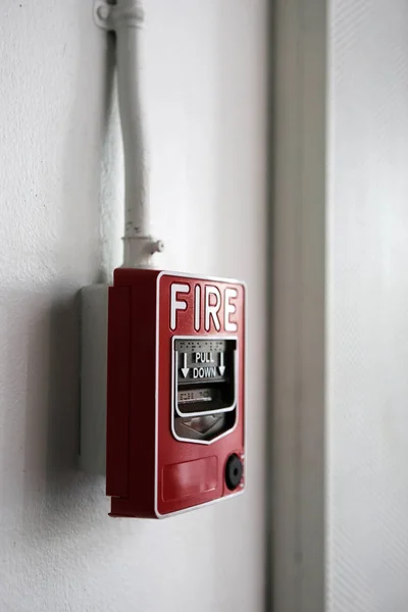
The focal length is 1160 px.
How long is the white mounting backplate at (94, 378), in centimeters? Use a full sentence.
The longest side of the white mounting backplate at (94, 378) is approximately 11.2 centimeters.

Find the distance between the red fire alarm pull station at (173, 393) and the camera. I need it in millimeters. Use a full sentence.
From where the picture was taken, the red fire alarm pull station at (173, 393) is about 677 millimeters away.

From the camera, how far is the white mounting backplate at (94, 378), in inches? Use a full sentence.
The white mounting backplate at (94, 378) sits 27.1 inches from the camera.

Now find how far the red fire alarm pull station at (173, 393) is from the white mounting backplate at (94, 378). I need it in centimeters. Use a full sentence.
From the white mounting backplate at (94, 378) to the red fire alarm pull station at (173, 393) it is 4.9 centimeters.

